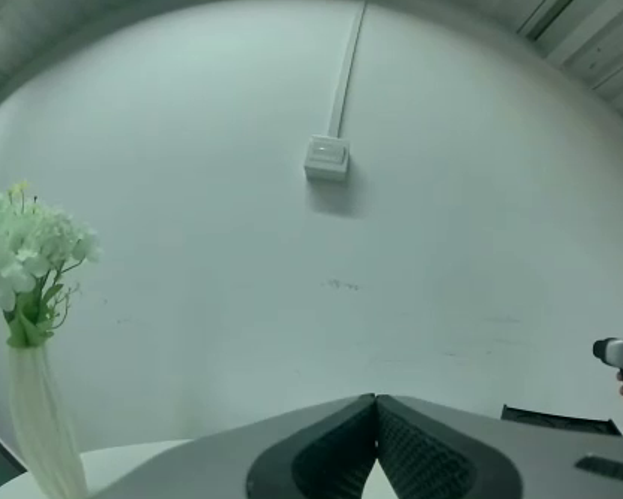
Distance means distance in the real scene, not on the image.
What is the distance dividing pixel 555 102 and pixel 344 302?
1.240 m

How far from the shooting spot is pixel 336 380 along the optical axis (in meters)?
0.419

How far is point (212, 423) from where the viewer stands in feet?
1.385

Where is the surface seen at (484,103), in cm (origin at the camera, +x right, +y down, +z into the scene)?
(52.0, -50.7, 54.0)

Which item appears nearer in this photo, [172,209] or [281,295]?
[281,295]

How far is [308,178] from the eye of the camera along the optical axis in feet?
1.681

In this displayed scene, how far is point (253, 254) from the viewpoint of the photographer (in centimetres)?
48.8

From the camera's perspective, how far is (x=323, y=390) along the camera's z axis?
0.417 metres

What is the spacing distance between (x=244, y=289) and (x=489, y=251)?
0.581 meters

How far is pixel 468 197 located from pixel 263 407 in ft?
2.266

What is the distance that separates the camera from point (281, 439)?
63mm

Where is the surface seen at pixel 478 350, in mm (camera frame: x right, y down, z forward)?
(386, 236, 399)

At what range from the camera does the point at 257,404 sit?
1.390 feet

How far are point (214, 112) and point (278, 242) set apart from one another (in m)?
0.413

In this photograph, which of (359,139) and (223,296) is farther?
(359,139)

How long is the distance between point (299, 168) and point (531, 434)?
552 millimetres

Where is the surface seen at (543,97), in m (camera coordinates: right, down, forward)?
(0.893, -0.703, 0.551)

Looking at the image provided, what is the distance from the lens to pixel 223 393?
435 mm

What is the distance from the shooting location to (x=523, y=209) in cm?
46.0

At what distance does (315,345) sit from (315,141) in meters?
0.432
